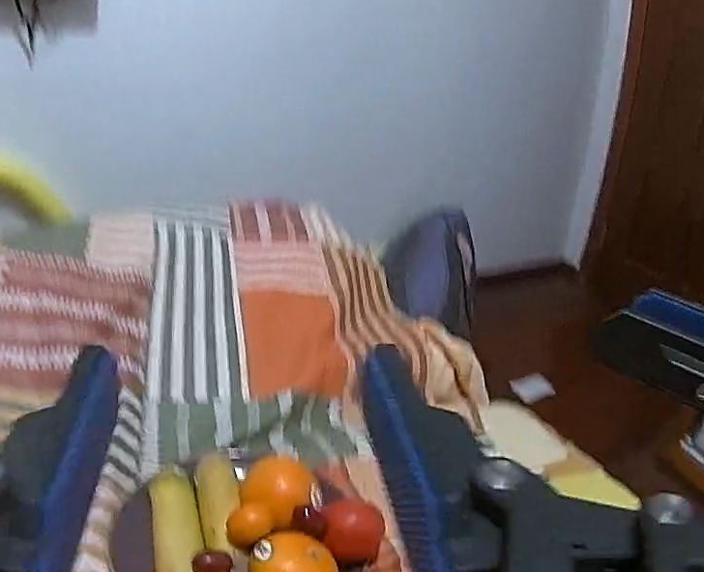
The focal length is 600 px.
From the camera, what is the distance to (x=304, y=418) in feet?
1.982

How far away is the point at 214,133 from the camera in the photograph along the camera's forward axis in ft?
4.723

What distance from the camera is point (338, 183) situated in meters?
1.703

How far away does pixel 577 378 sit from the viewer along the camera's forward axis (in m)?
1.835

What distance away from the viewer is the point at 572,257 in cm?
244.1

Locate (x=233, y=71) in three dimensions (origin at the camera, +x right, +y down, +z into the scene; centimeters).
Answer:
(-28.6, -53.0, 138.8)

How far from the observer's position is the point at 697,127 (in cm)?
182.8

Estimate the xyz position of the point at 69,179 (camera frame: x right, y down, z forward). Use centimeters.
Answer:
(-67.5, -24.9, 129.7)

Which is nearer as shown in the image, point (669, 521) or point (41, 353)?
point (669, 521)

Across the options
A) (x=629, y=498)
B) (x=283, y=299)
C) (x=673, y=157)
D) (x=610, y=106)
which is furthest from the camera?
(x=610, y=106)

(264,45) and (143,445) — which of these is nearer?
(143,445)

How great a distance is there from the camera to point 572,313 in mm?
2251

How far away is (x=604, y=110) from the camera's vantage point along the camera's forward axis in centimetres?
215.4

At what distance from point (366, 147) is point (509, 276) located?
3.068 ft

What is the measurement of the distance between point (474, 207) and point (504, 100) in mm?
385

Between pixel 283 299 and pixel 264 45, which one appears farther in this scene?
pixel 264 45

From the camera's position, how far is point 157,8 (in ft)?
3.990

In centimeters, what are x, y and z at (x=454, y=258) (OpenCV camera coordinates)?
(29.4, -7.4, 169.6)

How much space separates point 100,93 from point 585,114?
1.797 meters

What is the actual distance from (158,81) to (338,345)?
942 mm

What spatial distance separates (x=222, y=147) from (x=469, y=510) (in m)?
1.474

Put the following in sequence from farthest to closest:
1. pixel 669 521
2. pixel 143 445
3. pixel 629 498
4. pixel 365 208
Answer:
pixel 365 208
pixel 629 498
pixel 143 445
pixel 669 521

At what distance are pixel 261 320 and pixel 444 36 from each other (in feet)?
4.289
